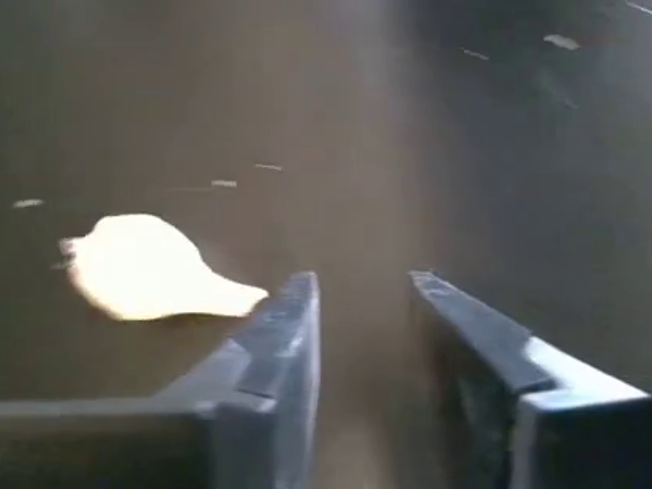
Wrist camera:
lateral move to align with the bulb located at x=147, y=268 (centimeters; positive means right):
-7.7
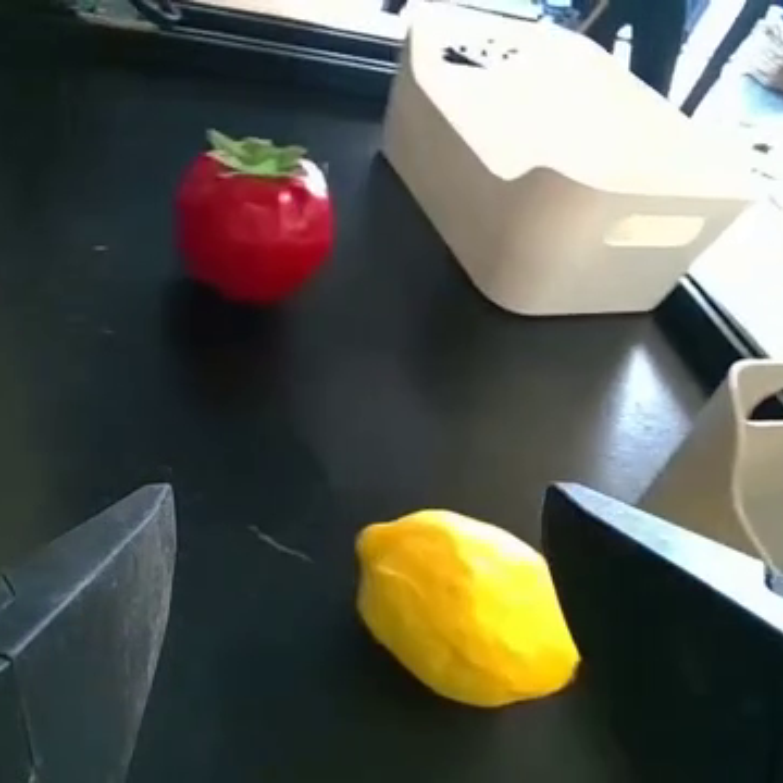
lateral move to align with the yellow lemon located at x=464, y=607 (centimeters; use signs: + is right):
+3.2
